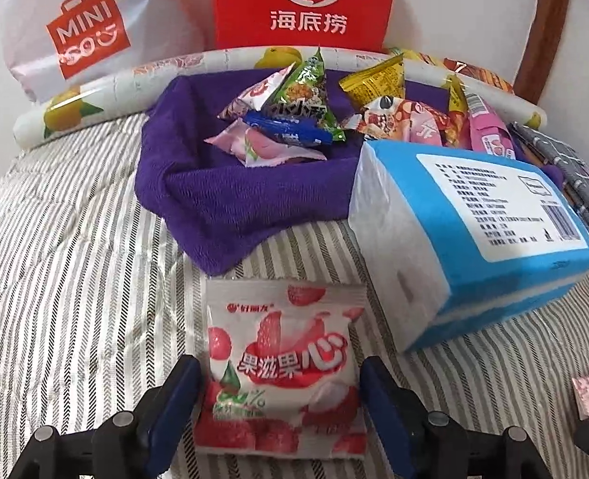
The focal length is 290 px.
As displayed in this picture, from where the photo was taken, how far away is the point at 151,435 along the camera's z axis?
2.30 inches

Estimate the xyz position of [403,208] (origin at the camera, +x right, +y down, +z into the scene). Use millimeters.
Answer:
(43, -13, 109)

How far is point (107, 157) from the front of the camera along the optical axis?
221 millimetres

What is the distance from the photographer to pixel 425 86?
31.9 cm

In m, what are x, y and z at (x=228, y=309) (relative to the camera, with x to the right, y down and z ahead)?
(-0.025, 0.026, 0.106)

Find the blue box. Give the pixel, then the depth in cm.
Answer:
(471,235), 9.7 cm

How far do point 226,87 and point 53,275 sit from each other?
0.779 ft

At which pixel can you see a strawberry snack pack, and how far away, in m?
(283, 374), 0.095 m

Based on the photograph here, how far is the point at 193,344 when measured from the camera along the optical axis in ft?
0.39

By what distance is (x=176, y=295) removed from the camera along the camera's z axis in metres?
0.14

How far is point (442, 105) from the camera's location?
311 millimetres

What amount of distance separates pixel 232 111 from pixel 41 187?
0.19 m

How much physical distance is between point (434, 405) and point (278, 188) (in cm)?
12.7

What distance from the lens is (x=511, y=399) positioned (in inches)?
4.15

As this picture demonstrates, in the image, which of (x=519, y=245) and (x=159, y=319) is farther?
(x=159, y=319)

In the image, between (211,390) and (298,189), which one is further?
(298,189)

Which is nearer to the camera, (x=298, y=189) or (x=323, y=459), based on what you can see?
(x=323, y=459)

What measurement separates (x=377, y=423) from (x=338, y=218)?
0.382 feet

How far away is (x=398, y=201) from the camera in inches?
4.44
